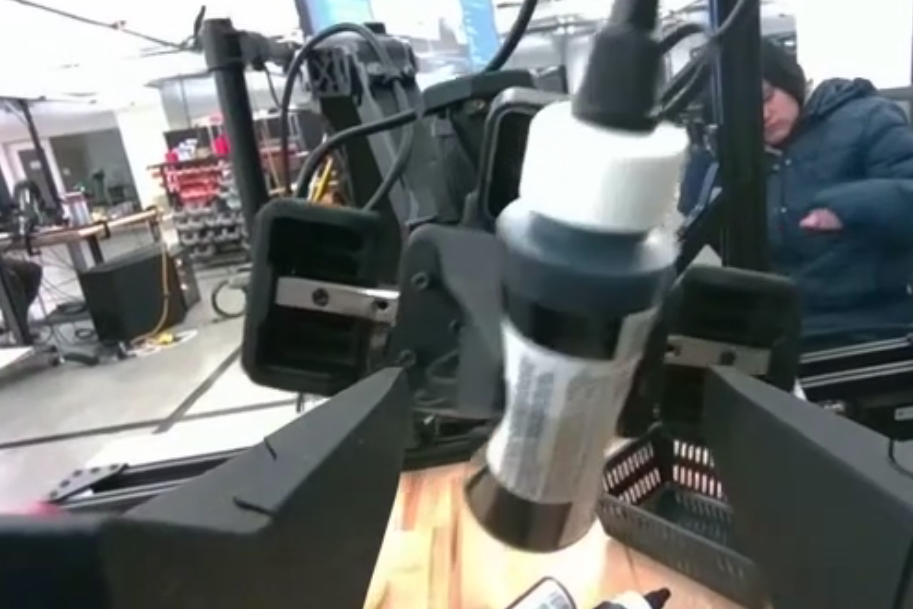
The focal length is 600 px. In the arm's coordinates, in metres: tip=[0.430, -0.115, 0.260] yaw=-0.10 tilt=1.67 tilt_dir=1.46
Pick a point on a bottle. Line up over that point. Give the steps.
Bottle: pixel (565, 298)
Going straight down, the gripper lands at: (560, 388)
Error right in the image ~ 0.002 m
Error up in the image ~ -0.005 m (as if seen from straight overhead; perspective puts the point's pixel above the landing spot)
Image right, in the arm's axes = (cos(yaw), sin(yaw)) = (cos(-0.10), sin(-0.10)) = (0.995, -0.100)
Image up, in the arm's axes = (-sin(yaw), cos(yaw)) = (0.100, 0.995)
Move = error right * image right + error up * image up = 0.002 * (0.995, -0.100) + (-0.005) * (0.100, 0.995) = (0.001, -0.005) m
Goal = tip + move = (0.430, -0.115) + (0.001, -0.005) = (0.431, -0.120) m
Length of the move = sqrt(0.001**2 + (-0.005)**2) = 0.005 m
Lined up before the move (within 0.02 m)? 0.005 < 0.02, so yes
